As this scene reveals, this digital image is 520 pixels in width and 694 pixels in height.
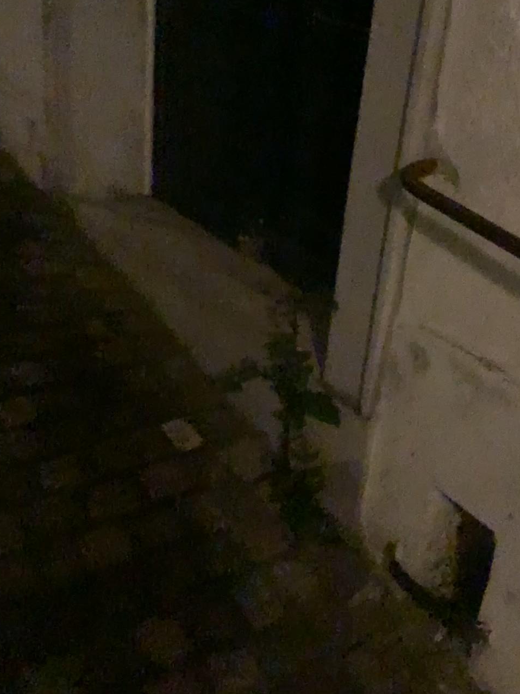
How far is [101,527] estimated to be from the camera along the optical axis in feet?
5.34

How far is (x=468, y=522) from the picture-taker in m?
1.44

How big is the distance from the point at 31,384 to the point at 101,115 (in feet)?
2.83

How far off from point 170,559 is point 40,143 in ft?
4.57

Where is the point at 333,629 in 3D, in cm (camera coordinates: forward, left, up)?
(154, -13, -49)

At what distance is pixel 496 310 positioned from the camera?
4.27ft

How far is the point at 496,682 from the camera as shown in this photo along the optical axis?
144 cm

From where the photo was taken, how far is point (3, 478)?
167 cm

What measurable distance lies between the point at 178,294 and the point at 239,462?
0.44 meters

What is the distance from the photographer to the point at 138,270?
2160mm

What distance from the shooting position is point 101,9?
2.24 metres

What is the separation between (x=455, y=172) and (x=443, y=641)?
0.81m

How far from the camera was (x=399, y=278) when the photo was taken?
4.76ft

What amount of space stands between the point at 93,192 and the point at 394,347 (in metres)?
1.28

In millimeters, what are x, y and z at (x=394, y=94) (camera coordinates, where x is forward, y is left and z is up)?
(1338, -211, 395)

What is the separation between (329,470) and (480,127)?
28.4 inches

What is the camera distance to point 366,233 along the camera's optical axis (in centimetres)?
147

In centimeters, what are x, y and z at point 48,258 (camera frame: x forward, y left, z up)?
(231, 56, 24)
